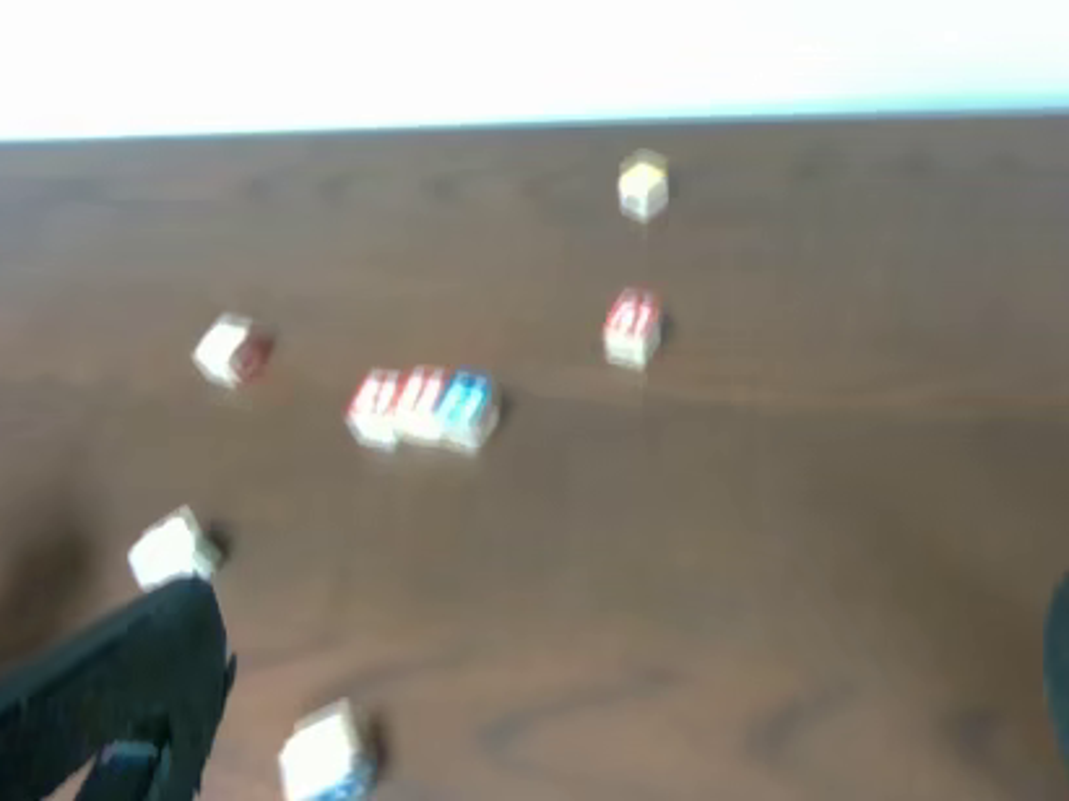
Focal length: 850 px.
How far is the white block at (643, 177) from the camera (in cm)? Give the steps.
Real size ≈ 5.8 cm
Endpoints: (643, 152), (643, 219)
Apparent size = 219 - 152 = 67 px
Distance from the camera = focal length × real size / apparent size = 850 × 5.8 / 67 = 73.6 cm
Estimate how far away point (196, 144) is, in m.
0.90
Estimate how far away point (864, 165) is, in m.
0.72
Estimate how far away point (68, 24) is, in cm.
87.0
